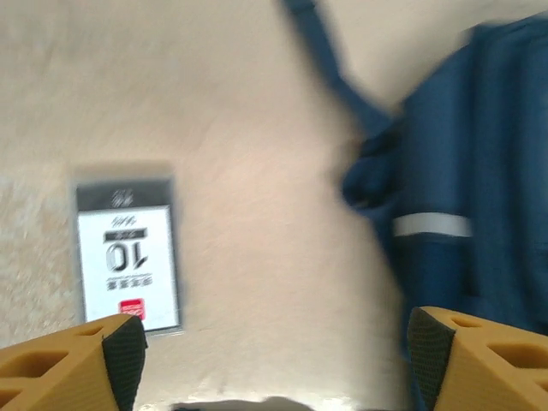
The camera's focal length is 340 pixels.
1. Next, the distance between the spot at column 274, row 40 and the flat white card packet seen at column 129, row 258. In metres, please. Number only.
0.155
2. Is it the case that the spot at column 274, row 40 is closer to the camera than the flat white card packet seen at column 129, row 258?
Nope.
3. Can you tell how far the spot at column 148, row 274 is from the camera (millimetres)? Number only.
180
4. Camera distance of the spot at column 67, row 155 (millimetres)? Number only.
180
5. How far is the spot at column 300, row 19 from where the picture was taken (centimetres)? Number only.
21.0
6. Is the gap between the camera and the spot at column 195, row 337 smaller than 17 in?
Yep.
